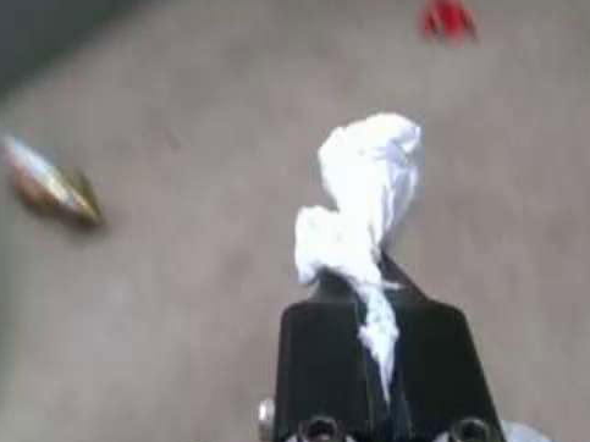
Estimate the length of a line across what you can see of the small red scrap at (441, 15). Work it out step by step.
Actual size ≈ 7.3 cm
Endpoints: (423, 15), (469, 15)
Size in the image = 469 − 423 = 46 px
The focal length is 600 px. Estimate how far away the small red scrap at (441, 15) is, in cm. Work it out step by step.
Depth = focal length × actual size ÷ size in the image = 600 × 7.3 ÷ 46 = 95.2 cm
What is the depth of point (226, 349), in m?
0.584
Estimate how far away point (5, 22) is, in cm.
91.8
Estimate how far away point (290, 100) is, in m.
0.869
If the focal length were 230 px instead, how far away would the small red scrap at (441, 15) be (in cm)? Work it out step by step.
Depth = focal length × actual size ÷ size in the image = 230 × 7.3 ÷ 46 = 36.5 cm
